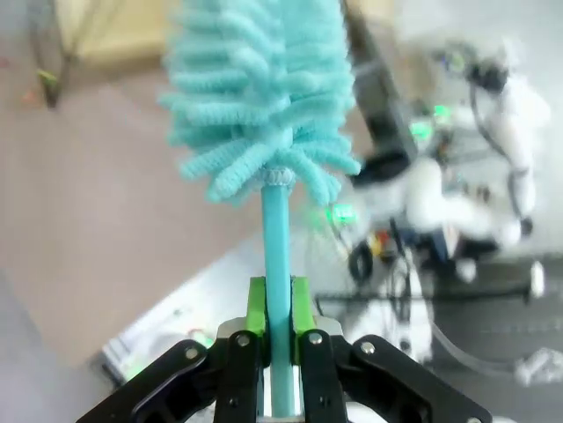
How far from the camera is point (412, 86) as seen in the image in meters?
2.02

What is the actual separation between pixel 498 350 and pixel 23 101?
3519 millimetres

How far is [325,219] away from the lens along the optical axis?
1.15 m

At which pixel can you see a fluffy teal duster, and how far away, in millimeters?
[259,87], 104 millimeters

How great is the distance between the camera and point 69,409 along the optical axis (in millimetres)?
992

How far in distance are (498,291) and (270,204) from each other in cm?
65.6

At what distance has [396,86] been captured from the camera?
5.880 feet

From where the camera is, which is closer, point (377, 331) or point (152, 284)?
point (152, 284)

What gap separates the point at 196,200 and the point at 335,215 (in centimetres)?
64.6

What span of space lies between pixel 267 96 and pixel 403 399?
4.34 inches

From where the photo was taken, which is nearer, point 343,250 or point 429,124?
point 343,250

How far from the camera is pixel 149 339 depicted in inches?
25.26

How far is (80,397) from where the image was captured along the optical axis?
102.8 centimetres

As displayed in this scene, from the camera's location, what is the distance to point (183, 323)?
711 mm

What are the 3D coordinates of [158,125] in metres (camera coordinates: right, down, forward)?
(-0.244, -0.179, 0.584)

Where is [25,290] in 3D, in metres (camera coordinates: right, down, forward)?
(-0.403, 0.116, 0.376)

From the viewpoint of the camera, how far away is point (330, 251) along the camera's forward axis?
1.15 m

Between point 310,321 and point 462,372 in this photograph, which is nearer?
point 310,321
